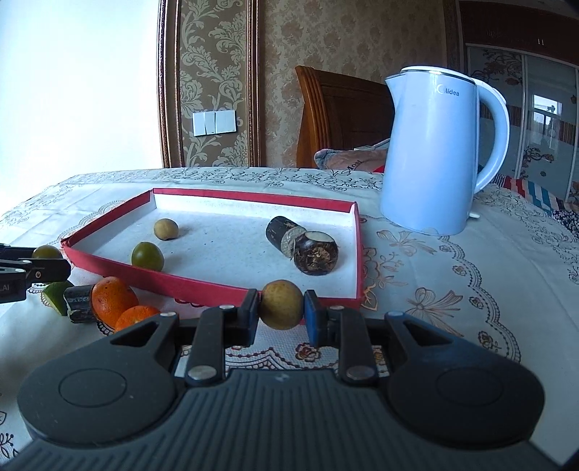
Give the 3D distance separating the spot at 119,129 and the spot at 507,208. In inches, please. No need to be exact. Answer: 47 inches.
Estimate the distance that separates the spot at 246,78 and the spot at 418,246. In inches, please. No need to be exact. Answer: 38 inches.
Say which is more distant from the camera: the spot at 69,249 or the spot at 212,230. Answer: The spot at 212,230.
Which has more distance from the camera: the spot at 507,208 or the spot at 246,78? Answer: The spot at 246,78.
